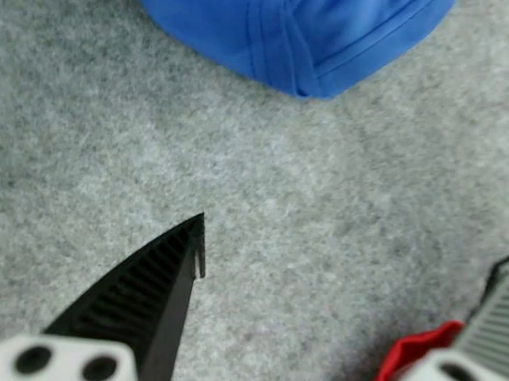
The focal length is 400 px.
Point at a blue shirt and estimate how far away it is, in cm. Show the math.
Position in the image: (298, 4)
Opposite edges: (158, 24), (436, 24)
Apparent size = 436 - 158 = 278 px
True size: about 12.6 cm
Distance from the camera = focal length * true size / apparent size = 400 * 12.6 / 278 = 18.1 cm
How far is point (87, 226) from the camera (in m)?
0.16
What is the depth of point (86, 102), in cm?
16.3
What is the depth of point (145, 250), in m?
0.11
